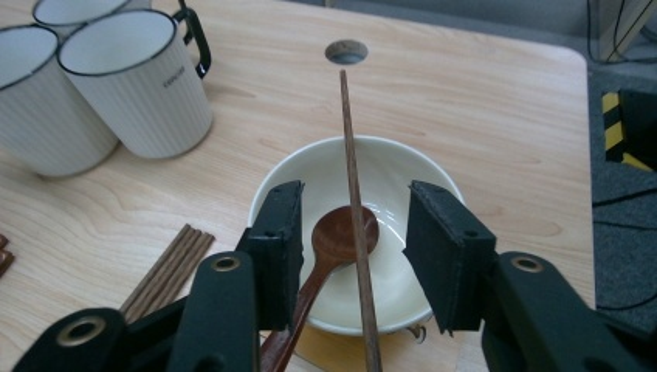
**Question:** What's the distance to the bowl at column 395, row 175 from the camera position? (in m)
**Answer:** Approximately 0.223 m

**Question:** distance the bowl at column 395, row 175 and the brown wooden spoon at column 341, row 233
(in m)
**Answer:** Approximately 0.052 m

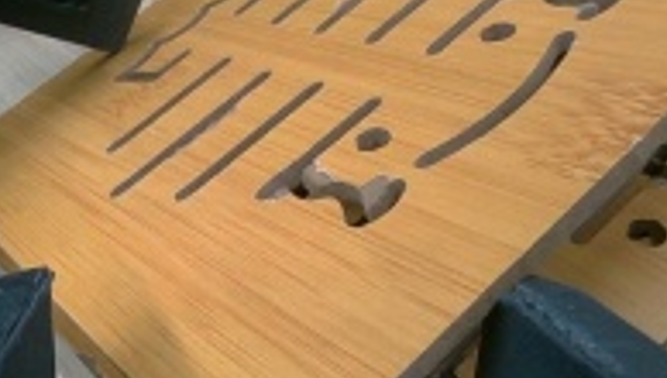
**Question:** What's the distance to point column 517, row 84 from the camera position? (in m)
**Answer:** Approximately 0.128 m

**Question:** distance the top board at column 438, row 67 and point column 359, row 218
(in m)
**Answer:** Approximately 0.036 m

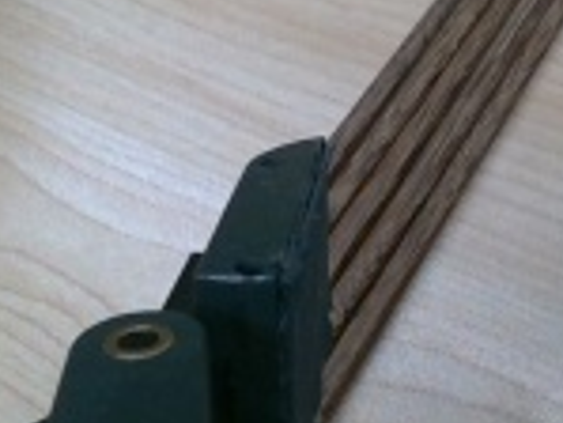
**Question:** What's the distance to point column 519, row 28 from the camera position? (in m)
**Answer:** Approximately 0.177 m

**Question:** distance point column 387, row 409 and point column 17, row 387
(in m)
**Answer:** Approximately 0.069 m

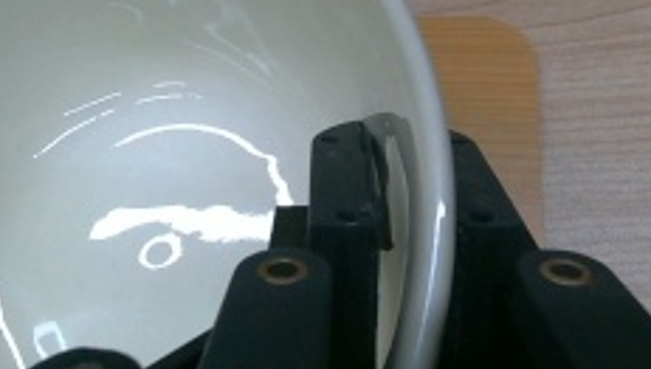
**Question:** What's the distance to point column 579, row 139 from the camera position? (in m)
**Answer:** Approximately 0.142 m

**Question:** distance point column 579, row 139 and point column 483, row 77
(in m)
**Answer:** Approximately 0.027 m

